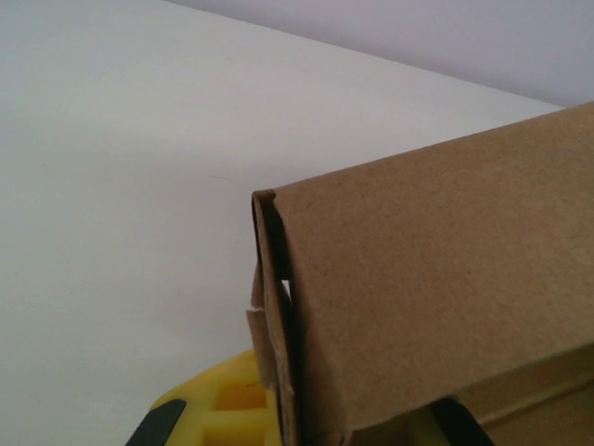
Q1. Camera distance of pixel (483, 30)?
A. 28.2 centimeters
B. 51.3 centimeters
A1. B

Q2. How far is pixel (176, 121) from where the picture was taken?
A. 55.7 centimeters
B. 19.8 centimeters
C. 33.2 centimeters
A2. C

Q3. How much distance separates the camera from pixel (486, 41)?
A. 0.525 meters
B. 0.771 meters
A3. A

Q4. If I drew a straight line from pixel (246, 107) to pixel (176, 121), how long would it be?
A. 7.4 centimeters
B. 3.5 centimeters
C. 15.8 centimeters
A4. A

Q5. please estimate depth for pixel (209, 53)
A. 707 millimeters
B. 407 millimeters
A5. B

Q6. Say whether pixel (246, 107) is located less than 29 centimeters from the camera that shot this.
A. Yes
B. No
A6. B

